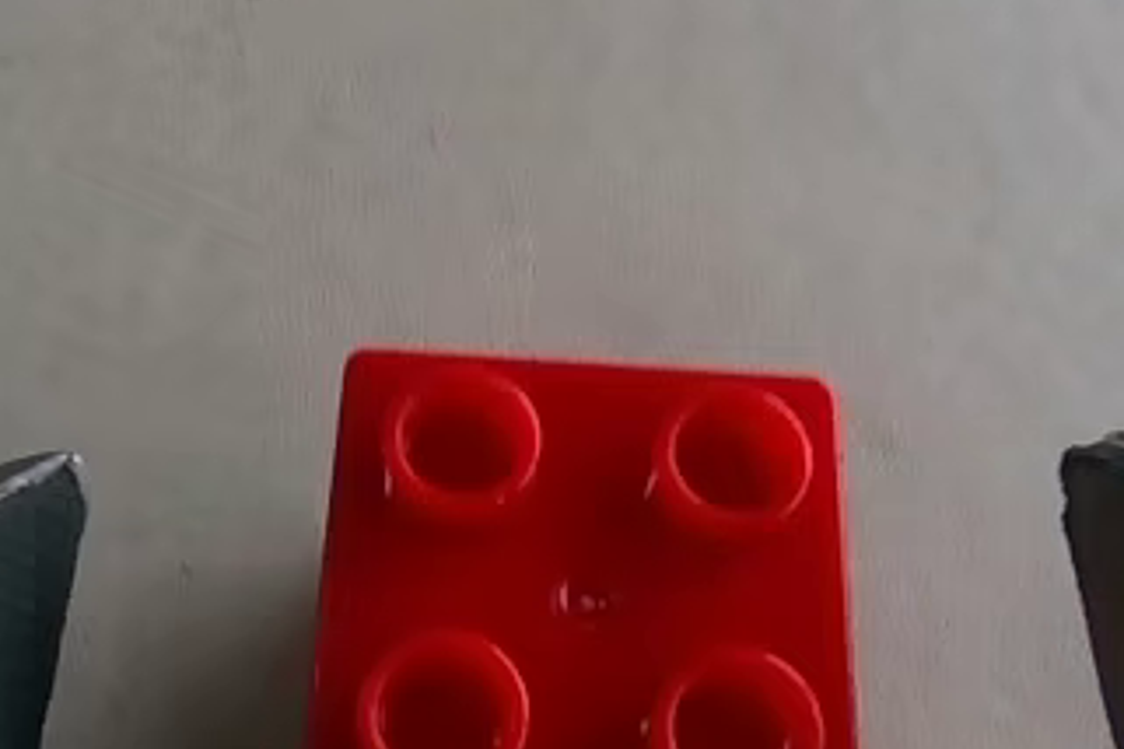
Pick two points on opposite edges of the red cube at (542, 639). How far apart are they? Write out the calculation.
Actual span ~ 3.3 cm
Opposite edges: (319, 628), (850, 655)
Span in pixels = sqrt((850 - 319)**2 + (655 - 628)**2) = 532 px
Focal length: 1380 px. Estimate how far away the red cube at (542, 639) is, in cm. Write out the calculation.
Distance from the camera = focal length * actual span / span in pixels = 1380 * 3.3 / 532 = 8.6 cm
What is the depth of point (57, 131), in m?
0.141
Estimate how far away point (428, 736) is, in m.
0.084
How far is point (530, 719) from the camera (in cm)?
8.3
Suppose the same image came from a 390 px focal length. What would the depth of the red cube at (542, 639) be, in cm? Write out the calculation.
Distance from the camera = focal length * actual span / span in pixels = 390 * 3.3 / 532 = 2.4 cm
